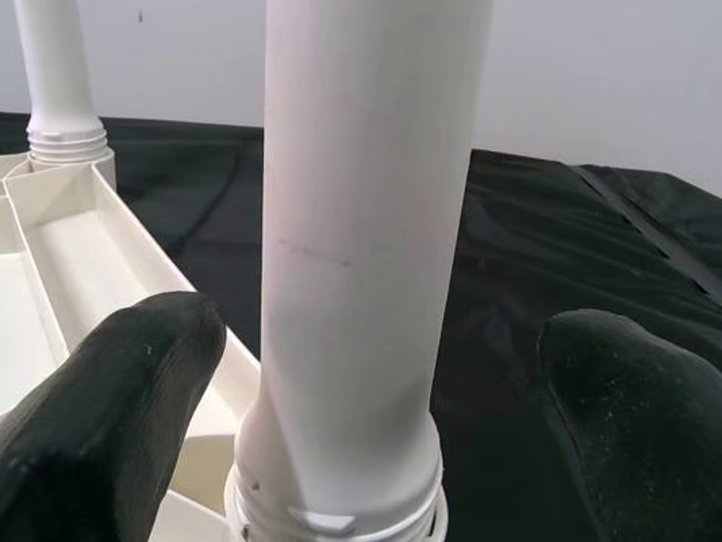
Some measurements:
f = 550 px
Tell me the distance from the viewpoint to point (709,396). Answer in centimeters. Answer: 7.0 centimeters
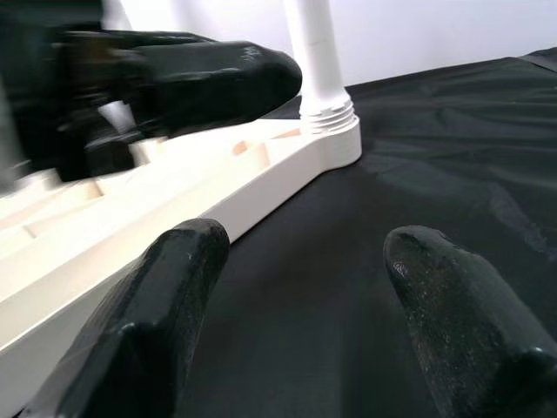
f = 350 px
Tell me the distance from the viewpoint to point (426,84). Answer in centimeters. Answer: 50.1 centimeters
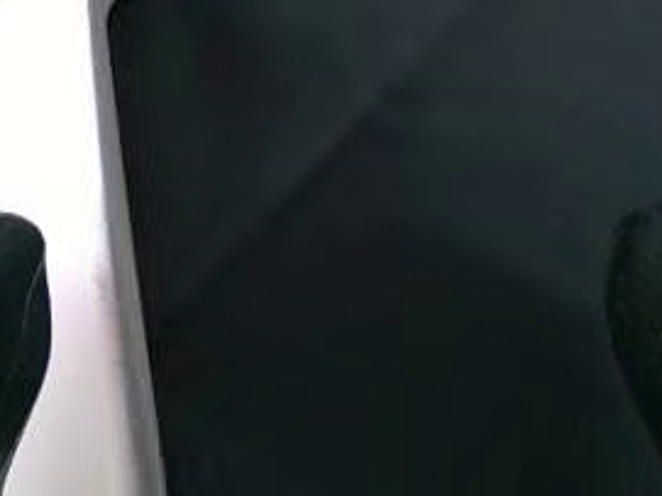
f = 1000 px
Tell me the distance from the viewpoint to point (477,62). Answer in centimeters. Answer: 21.7 centimeters
